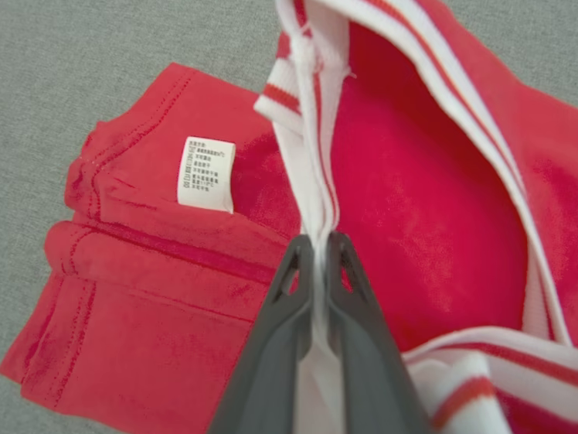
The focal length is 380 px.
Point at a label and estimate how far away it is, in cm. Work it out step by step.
Pixel: (209, 154)
Opposite edges: (203, 208), (214, 140)
Size in pixels = √((214 - 203)² + (208 - 140)²) = 69 px
Physical size ≈ 3.0 cm
Depth = focal length × physical size / size in pixels = 380 × 3.0 / 69 = 16.5 cm
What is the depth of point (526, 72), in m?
0.204
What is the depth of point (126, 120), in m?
0.187
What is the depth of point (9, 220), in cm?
21.0
